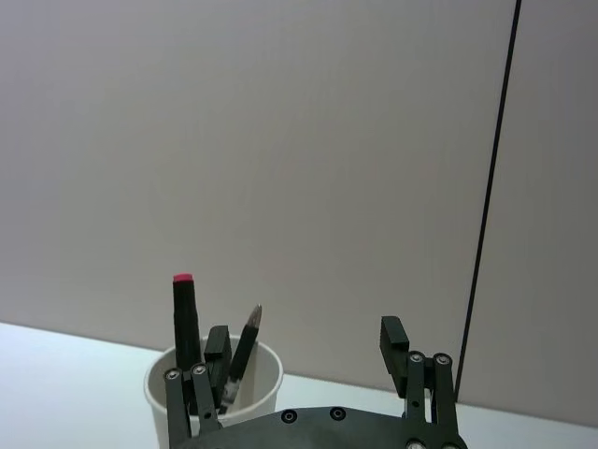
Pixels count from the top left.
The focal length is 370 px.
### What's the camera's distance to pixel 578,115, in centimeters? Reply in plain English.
Along the camera's viewing axis, pixel 578,115 is 30.3 centimeters out.

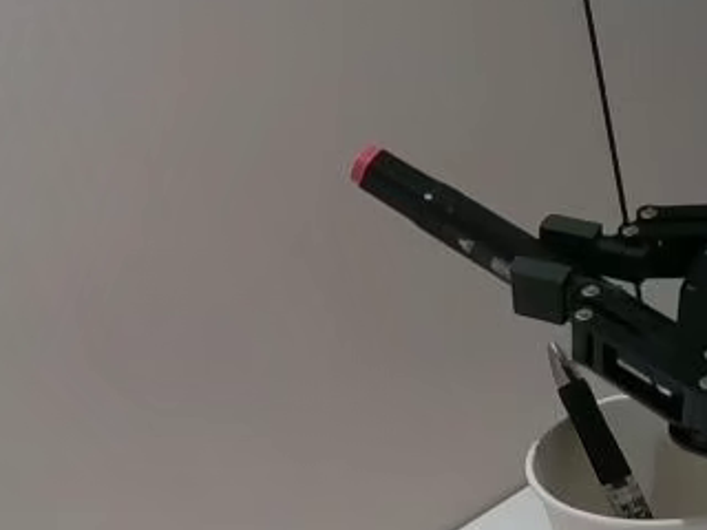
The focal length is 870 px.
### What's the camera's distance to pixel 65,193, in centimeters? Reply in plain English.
Along the camera's viewing axis, pixel 65,193 is 35.0 centimeters out.

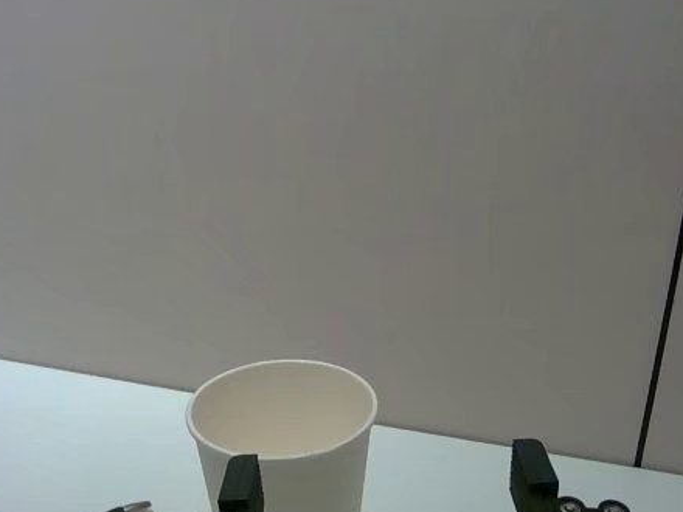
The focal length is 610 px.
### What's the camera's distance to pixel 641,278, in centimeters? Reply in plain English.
Along the camera's viewing axis, pixel 641,278 is 37.7 centimeters out.

